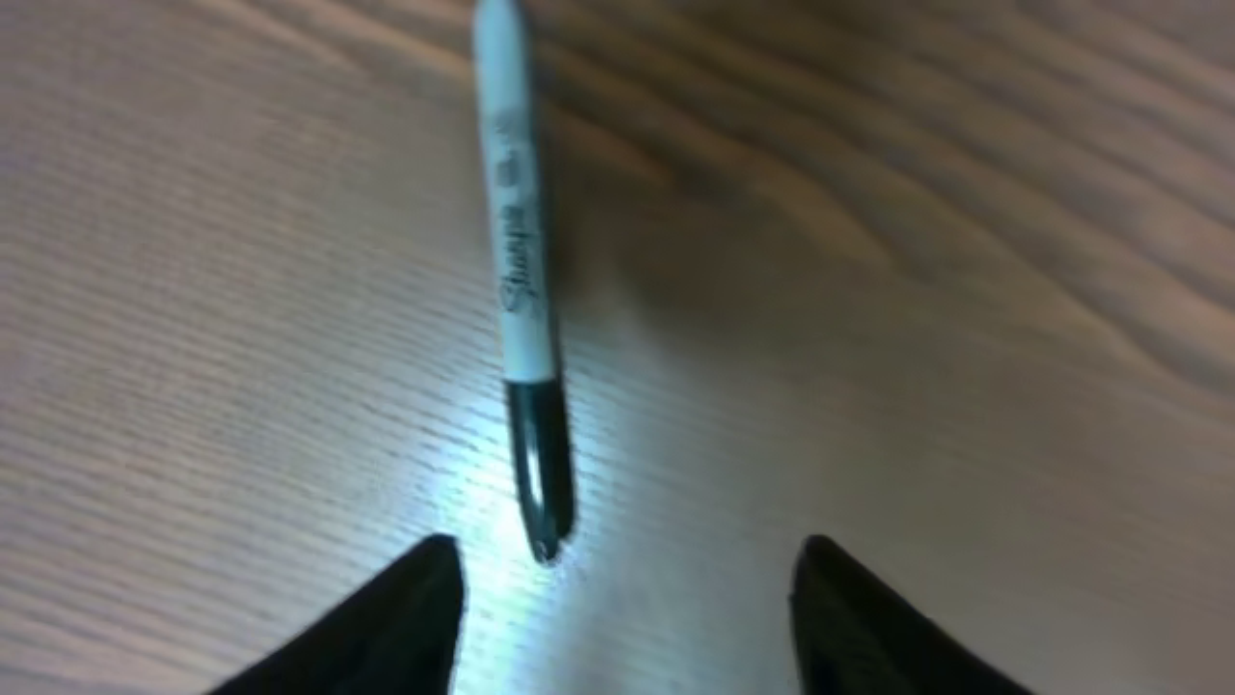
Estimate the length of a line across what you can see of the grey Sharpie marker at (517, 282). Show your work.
Real size ≈ 1.1 cm
Edges: (499, 284), (547, 279)
Size in the image = √((547 − 499)² + (284 − 279)²) = 48 px
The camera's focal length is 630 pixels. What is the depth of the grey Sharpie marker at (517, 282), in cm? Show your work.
Distance from the camera = focal length × real size ÷ size in the image = 630 × 1.1 ÷ 48 = 14.4 cm
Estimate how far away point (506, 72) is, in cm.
13.7
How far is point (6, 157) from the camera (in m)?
0.150
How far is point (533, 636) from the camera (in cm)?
17.9
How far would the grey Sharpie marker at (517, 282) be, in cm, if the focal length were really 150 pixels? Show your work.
Distance from the camera = focal length × real size ÷ size in the image = 150 × 1.1 ÷ 48 = 3.4 cm
